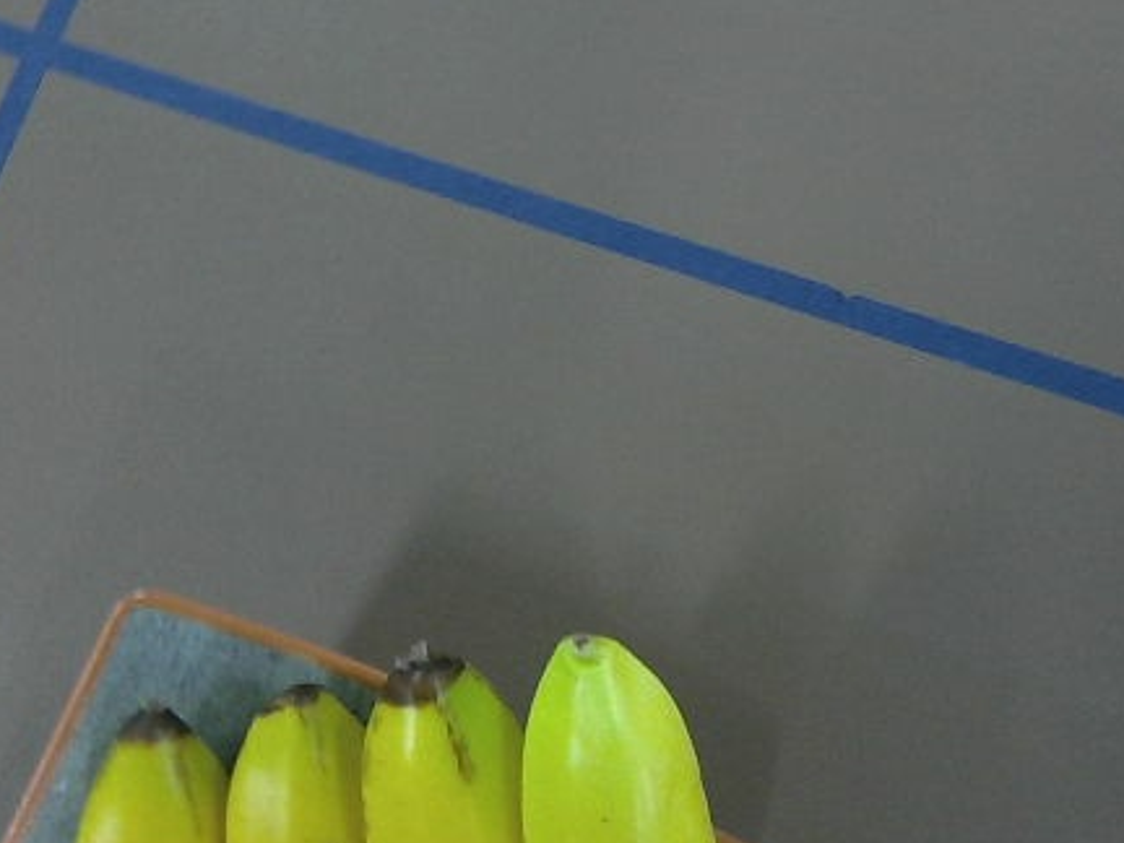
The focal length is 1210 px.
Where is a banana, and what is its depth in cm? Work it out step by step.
Position in the image: (149, 828)
Endpoints: (79, 826), (222, 826)
Span in pixels = 222 - 79 = 143 px
Actual span ≈ 3.2 cm
Depth = focal length · actual span / span in pixels = 1210 · 3.2 / 143 = 27.1 cm
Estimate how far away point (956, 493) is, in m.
0.34
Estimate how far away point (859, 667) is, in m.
0.34
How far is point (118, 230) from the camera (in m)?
0.38
